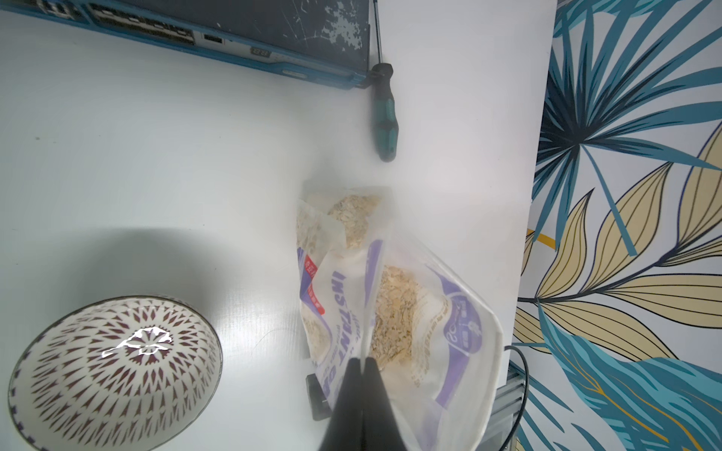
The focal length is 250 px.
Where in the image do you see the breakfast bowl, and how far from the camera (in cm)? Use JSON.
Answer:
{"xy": [113, 371], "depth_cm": 20.5}

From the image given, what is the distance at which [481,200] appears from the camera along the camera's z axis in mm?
420

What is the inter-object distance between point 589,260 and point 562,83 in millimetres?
317

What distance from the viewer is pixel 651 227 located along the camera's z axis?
0.38 meters

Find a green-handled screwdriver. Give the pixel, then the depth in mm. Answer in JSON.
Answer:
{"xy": [384, 117], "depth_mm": 287}

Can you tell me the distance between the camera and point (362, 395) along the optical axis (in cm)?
7.3

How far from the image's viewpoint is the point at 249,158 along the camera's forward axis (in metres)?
0.25

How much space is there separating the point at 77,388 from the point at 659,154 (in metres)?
0.72

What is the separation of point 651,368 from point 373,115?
1.774ft

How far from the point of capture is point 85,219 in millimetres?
199

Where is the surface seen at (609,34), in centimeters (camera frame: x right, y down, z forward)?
(42.4, -30.4, 42.8)

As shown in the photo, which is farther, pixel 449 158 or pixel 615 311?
pixel 615 311

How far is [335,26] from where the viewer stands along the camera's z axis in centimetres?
23.2

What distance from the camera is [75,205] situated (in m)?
0.20

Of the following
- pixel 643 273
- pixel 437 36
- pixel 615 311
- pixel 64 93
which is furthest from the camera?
pixel 615 311

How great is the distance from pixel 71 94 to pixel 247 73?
0.13 m

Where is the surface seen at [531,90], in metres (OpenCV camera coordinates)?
(0.308, -0.225, 0.452)

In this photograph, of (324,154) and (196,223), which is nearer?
(196,223)

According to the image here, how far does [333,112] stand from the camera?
11.21 inches
